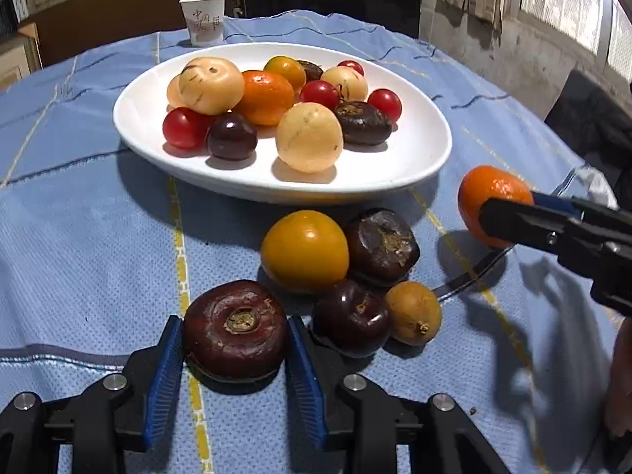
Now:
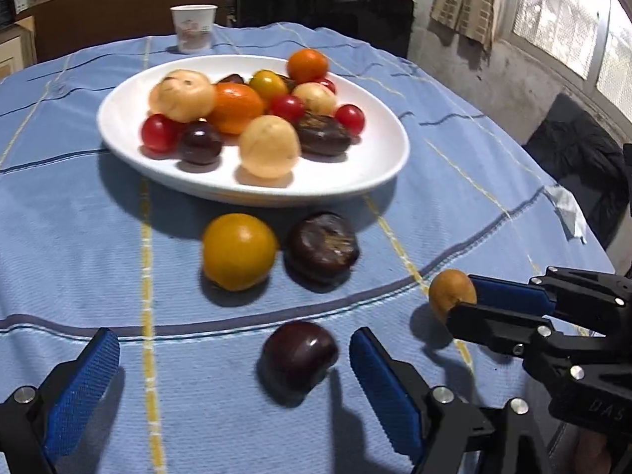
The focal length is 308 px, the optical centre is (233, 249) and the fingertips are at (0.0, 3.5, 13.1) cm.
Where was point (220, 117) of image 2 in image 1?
[249, 107]
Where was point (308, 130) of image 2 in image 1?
[346, 118]
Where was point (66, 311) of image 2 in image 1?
[94, 336]
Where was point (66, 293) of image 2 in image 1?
[92, 315]
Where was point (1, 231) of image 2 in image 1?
[15, 247]
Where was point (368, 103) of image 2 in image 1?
[401, 86]
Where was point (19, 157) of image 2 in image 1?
[31, 165]
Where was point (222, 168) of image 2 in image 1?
[258, 163]
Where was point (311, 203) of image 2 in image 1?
[359, 199]
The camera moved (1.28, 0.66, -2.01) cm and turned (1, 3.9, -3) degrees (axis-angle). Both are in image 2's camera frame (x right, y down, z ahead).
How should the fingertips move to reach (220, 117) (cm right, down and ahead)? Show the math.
Match in image 1: (249, 107)
Lens distortion: too large to triangulate
Depth by eye ≈ 21.3 cm
Right of the camera ≈ -1.0 cm
Down from the camera ≈ -9.8 cm
Offset = (right, down, depth) − fingertips = (-1.0, -9.8, 21.3) − (0.0, 3.5, 13.1) = (-1.0, -13.3, 8.2) cm
Would closing now pinch that exact spot? no
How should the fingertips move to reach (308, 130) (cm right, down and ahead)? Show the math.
Match in image 1: (346, 118)
Lens distortion: too large to triangulate
Depth by eye ≈ 21.4 cm
Right of the camera ≈ 5.6 cm
Down from the camera ≈ -8.9 cm
Offset = (right, down, depth) − fingertips = (5.6, -8.9, 21.4) − (0.0, 3.5, 13.1) = (5.6, -12.4, 8.3) cm
Would closing now pinch that exact spot? no
